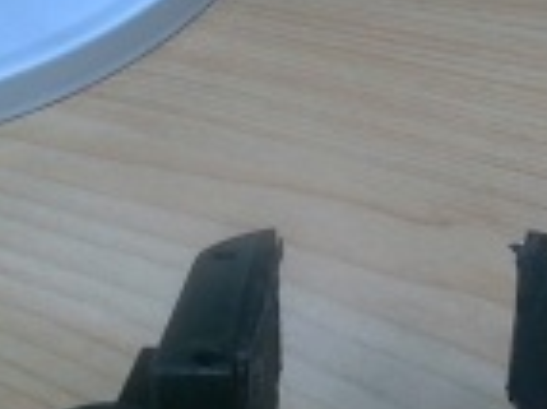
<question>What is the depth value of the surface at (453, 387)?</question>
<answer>Approximately 153 millimetres</answer>
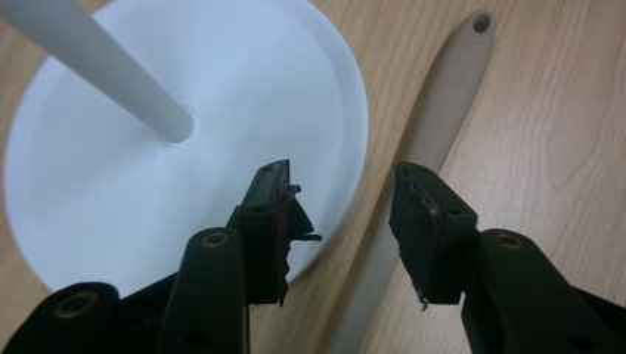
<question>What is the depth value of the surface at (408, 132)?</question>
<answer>Approximately 174 millimetres</answer>
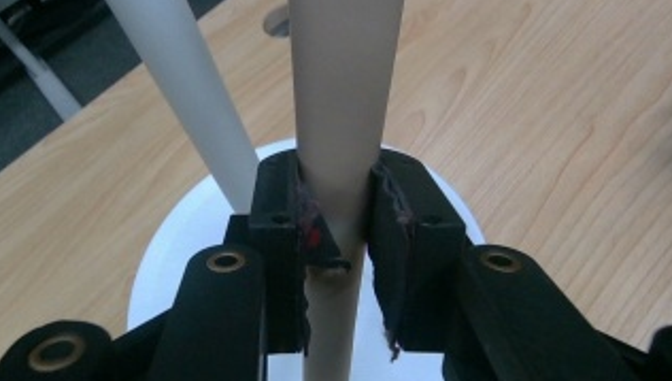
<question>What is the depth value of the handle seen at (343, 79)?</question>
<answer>Approximately 77 millimetres</answer>
